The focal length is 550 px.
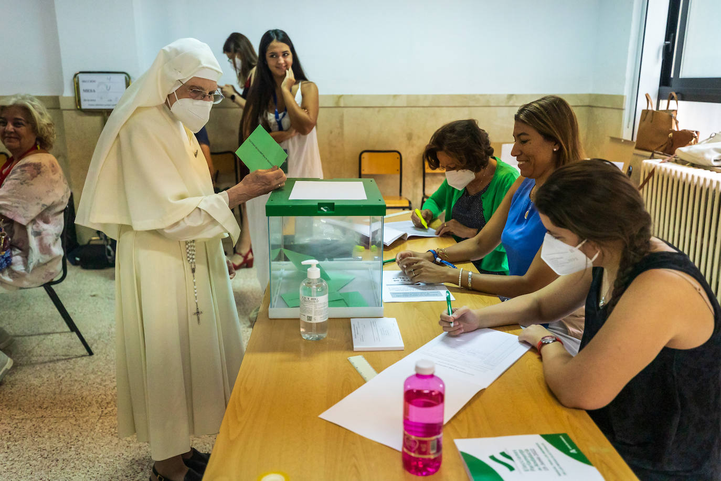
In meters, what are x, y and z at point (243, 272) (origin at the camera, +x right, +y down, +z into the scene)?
(-1.00, 0.28, 4.73)

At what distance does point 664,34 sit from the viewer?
13.3 feet

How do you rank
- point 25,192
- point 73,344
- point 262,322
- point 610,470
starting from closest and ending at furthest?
point 610,470 → point 262,322 → point 25,192 → point 73,344

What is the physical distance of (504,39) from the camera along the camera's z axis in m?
4.98

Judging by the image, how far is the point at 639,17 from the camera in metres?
4.13

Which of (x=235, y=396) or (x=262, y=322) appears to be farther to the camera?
(x=262, y=322)

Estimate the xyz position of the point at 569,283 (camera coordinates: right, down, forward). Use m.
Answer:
(0.61, 0.13, 1.63)

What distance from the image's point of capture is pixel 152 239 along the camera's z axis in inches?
71.9

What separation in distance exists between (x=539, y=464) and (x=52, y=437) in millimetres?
2320

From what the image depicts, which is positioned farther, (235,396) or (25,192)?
(25,192)

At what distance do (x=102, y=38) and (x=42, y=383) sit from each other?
3010mm

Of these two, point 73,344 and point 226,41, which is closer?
point 73,344

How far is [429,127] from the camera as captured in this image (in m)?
5.18

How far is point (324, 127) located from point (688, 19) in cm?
298

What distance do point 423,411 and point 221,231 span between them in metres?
1.04

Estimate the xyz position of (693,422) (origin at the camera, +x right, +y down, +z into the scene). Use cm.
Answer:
(76, 42, 126)

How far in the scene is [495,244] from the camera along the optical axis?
246 cm

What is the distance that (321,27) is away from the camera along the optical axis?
16.2ft

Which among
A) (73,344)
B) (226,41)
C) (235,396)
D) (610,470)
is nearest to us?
(610,470)

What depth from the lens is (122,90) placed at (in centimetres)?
467

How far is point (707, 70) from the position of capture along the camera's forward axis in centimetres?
364

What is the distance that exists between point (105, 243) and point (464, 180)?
3434mm

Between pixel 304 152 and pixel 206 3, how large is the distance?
218 cm
